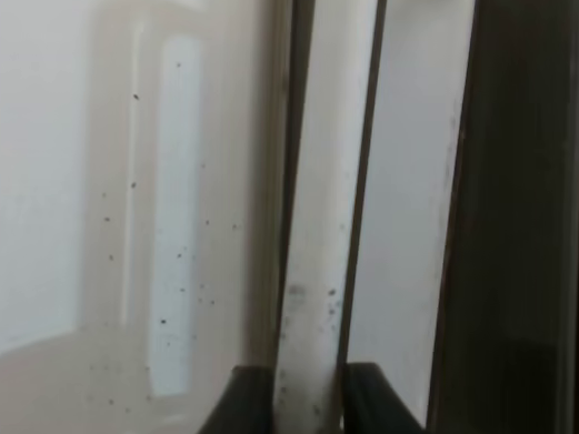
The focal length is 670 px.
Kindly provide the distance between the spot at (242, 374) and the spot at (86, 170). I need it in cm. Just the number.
5.6
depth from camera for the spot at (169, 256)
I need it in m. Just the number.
0.151
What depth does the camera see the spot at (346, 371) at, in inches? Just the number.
4.4
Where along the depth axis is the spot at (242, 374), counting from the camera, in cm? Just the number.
11.1
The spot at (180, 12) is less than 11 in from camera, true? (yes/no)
yes
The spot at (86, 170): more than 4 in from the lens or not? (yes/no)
yes
